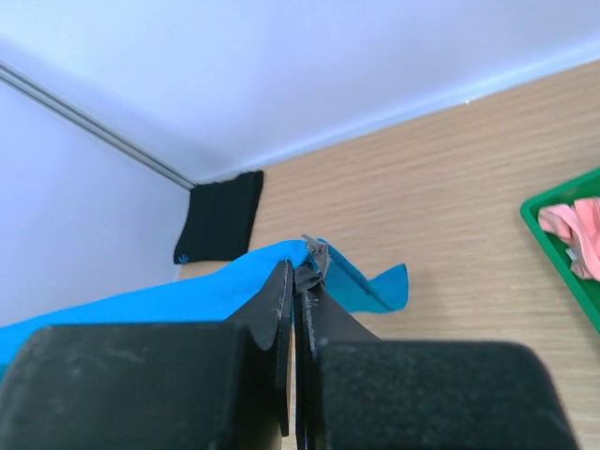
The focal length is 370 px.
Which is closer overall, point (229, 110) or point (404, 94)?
point (404, 94)

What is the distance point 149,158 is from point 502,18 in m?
0.882

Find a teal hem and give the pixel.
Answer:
(366, 282)

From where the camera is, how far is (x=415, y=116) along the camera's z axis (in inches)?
29.68

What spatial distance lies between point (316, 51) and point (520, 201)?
0.434 meters

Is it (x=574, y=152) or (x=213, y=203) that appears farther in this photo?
(x=213, y=203)

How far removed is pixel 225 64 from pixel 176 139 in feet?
1.022

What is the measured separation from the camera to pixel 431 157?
0.693m

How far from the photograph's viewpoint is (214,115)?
2.811 ft

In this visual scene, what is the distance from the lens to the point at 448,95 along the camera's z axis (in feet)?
2.362

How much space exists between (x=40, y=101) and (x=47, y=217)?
0.879 ft

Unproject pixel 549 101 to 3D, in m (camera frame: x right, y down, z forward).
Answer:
(0.414, -0.205, 0.606)

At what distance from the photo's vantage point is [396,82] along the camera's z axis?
719mm

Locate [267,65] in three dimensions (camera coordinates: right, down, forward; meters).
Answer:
(-0.065, -0.309, 0.709)

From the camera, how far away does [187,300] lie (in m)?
0.264

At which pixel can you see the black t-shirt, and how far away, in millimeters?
(220,218), 975 millimeters

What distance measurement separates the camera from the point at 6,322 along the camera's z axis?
71.9cm

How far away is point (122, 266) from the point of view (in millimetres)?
932

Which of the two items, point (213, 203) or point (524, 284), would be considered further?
point (213, 203)
